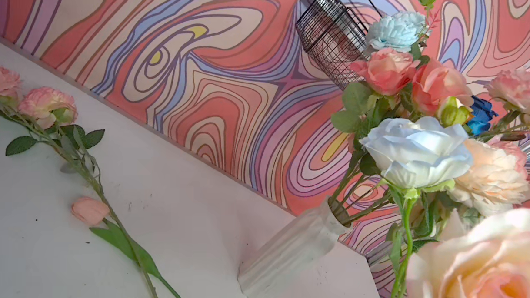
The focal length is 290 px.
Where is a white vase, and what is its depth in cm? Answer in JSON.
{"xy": [305, 239], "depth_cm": 49.9}
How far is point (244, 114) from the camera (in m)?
0.723
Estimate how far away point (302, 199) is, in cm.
90.7
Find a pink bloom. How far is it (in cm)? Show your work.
Position in the image: (48, 105)
Endpoints: (38, 124), (61, 92)
Apparent size = sqrt((61 - 38)^2 + (124 - 92)^2) = 39 px
Physical size ≈ 5.8 cm
Depth = focal length * physical size / apparent size = 290 * 5.8 / 39 = 43.1 cm
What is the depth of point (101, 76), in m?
0.619
